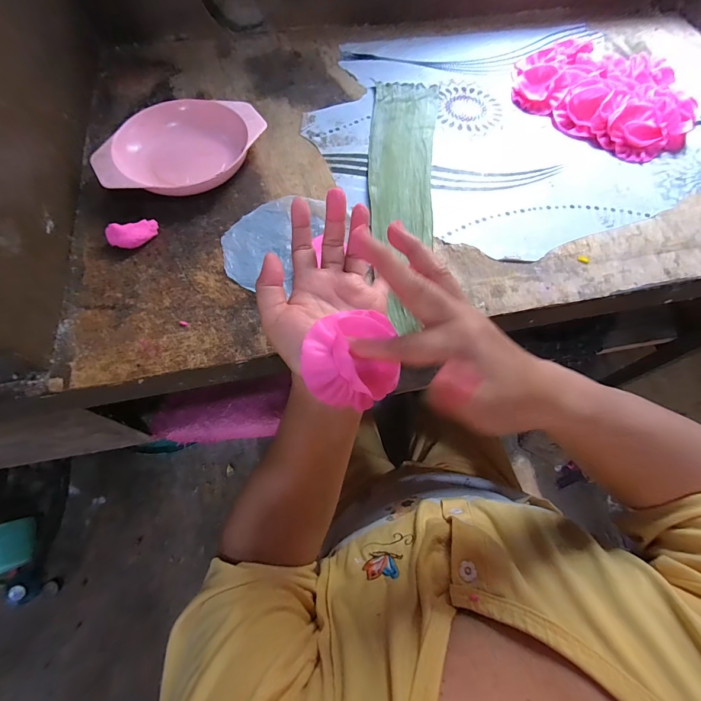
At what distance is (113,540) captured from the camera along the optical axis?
91.6cm

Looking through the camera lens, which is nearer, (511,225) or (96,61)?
(511,225)

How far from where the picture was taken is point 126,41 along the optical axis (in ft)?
1.704

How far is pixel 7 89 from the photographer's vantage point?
32.0cm

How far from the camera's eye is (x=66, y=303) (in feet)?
1.111

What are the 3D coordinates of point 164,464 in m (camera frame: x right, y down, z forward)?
(-0.521, 0.319, 0.987)

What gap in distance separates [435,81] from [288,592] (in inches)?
24.56

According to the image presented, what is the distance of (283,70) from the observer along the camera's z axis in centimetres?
50.5

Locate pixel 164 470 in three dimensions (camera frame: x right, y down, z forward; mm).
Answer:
(-518, 336, 984)

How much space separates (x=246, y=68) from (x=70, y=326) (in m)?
0.437

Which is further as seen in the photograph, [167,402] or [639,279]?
[167,402]

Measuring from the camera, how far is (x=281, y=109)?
1.527 ft

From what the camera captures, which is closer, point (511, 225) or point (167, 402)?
point (511, 225)

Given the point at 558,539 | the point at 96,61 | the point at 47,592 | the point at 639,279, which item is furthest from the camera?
the point at 47,592

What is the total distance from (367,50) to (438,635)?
69.8 cm

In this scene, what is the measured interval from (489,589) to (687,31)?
34.09 inches

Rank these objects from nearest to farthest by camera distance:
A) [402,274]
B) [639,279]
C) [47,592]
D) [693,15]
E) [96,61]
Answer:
[402,274] → [639,279] → [96,61] → [693,15] → [47,592]

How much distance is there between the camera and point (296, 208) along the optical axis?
265mm

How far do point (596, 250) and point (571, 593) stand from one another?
1.070 ft

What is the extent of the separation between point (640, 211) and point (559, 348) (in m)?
0.253

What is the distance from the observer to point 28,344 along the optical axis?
0.292 metres

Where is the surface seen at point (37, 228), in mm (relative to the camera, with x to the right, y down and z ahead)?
(-287, -112, 323)

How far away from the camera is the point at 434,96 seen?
48.0 cm
